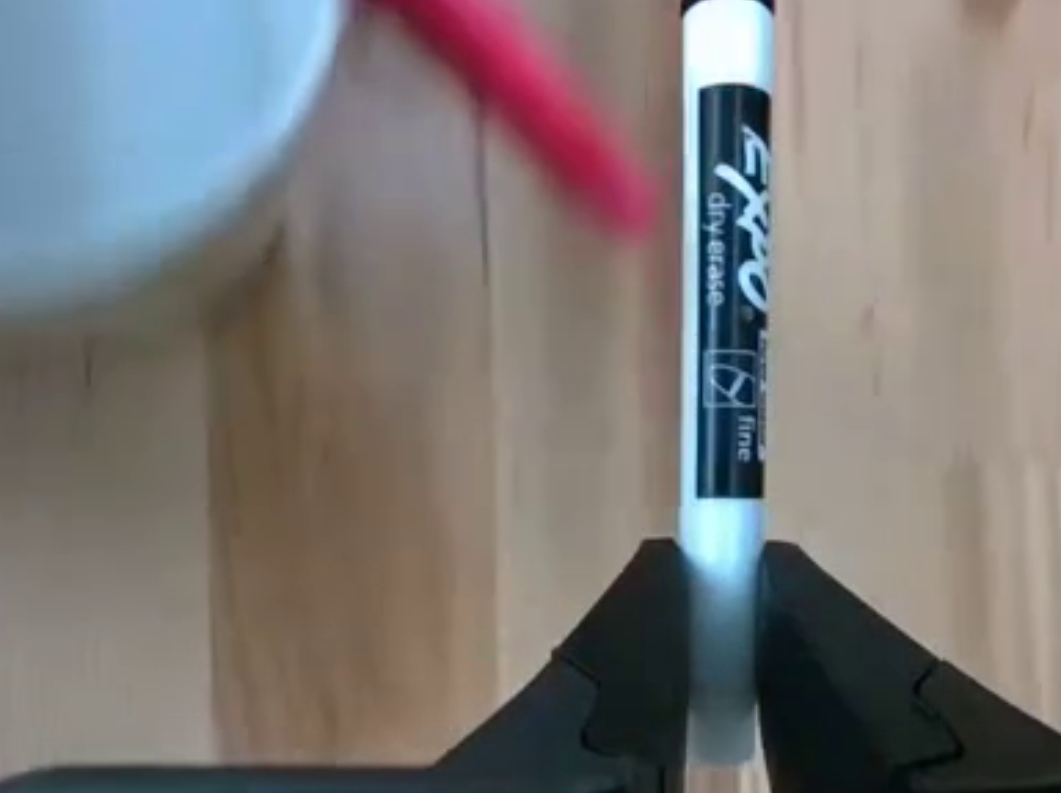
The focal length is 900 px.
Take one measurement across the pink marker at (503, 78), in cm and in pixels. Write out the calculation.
True span ≈ 1.5 cm
Edge pixels: (480, 102), (539, 43)
Span in the image = √((539 - 480)² + (102 - 43)²) = 83 px
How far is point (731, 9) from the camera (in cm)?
10.5
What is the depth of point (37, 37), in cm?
12.8
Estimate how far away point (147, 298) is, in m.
0.13
